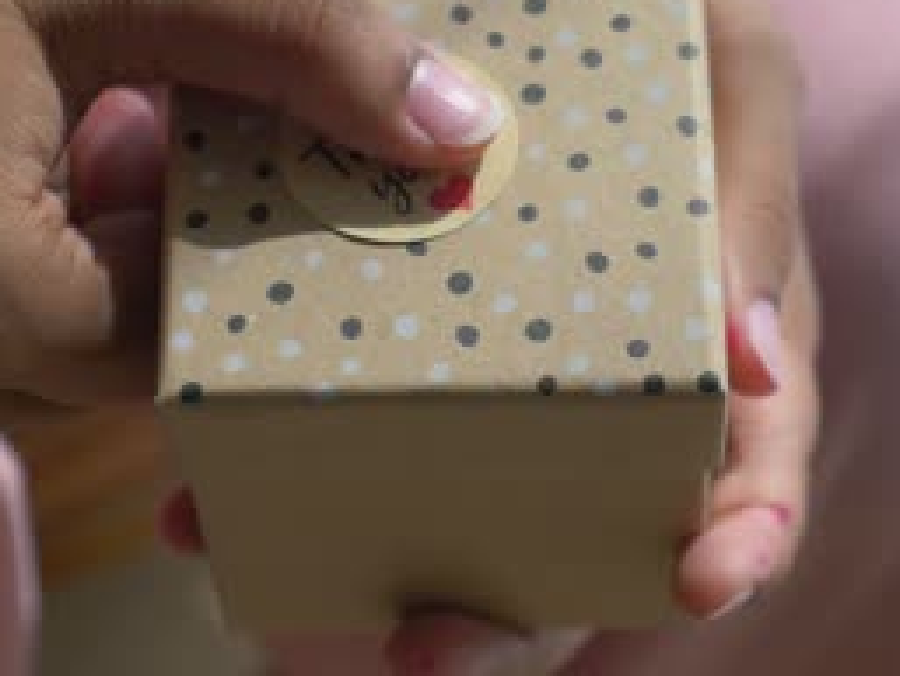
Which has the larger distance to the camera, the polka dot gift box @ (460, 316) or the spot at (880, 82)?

spot at (880, 82)

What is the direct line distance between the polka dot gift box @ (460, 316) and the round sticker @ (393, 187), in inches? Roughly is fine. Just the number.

1

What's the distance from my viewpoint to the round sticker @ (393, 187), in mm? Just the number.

454

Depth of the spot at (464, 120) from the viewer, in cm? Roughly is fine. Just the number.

45

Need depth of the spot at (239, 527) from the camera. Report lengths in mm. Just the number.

470

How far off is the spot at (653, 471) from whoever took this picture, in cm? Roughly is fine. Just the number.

45

